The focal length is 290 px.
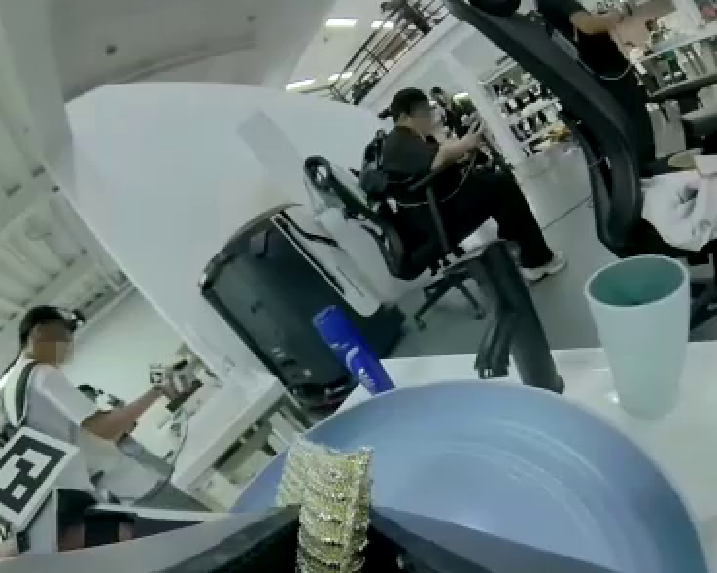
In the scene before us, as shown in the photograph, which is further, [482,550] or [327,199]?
[327,199]

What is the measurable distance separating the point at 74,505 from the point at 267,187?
8.203ft

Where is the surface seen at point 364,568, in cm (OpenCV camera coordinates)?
(0.4, 7.5, 5.6)

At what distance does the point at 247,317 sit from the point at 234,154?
1.55 meters

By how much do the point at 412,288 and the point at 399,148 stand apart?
3.241 feet

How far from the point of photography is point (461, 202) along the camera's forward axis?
1.46 m

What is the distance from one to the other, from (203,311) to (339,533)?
1809 mm

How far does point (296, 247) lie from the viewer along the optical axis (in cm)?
151.1

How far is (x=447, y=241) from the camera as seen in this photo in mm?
1522

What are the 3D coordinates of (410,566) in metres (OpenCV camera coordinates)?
(0.014, 0.063, 0.048)

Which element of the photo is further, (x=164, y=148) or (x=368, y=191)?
(x=164, y=148)

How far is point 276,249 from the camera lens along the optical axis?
143.6cm

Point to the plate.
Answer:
[556,463]

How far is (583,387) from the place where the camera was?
0.846 ft

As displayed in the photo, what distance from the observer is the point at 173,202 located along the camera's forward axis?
5.856 ft

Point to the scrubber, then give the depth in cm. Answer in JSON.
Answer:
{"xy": [331, 540], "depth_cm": 5.8}

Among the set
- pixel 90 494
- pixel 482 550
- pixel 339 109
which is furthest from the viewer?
pixel 339 109

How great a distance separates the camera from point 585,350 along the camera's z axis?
0.29 meters

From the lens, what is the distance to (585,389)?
0.835ft
